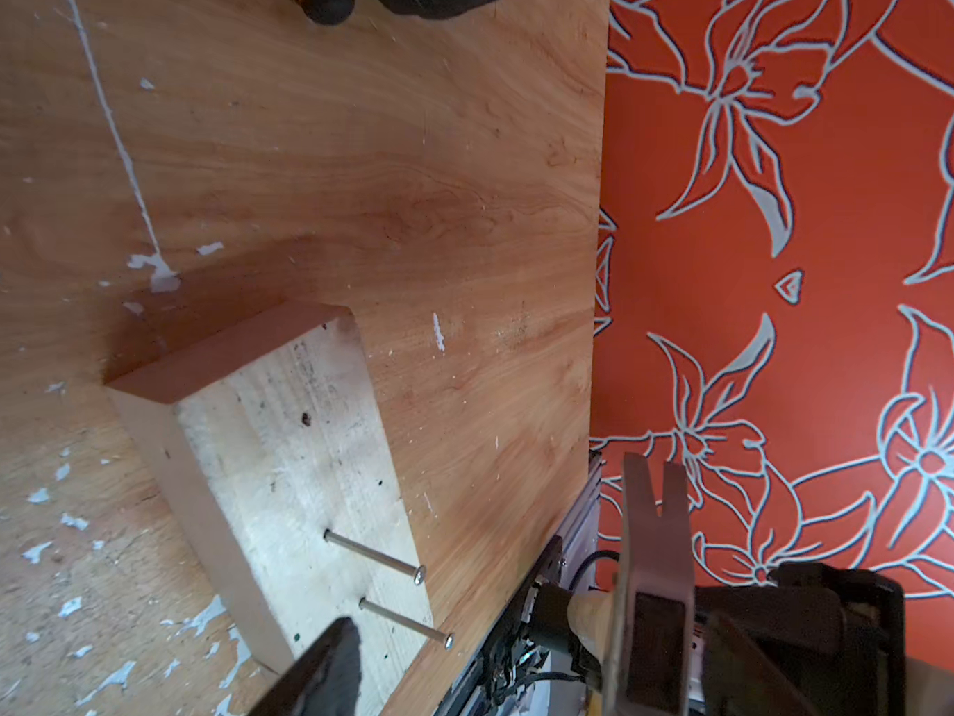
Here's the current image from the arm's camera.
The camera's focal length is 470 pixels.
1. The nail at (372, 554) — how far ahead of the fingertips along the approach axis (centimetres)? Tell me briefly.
8 centimetres more.
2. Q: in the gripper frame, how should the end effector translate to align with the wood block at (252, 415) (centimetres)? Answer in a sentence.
That's 10 centimetres to the left and 0 centimetres up.
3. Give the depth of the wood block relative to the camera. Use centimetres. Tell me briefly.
Somewhere near 17 centimetres.
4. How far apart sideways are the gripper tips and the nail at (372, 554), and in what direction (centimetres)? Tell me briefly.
Roughly 7 centimetres to the left for the nail at (372, 554).
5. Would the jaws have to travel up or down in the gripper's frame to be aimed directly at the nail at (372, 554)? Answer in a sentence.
In the tool frame, the vertical direction toward the nail at (372, 554) is down.
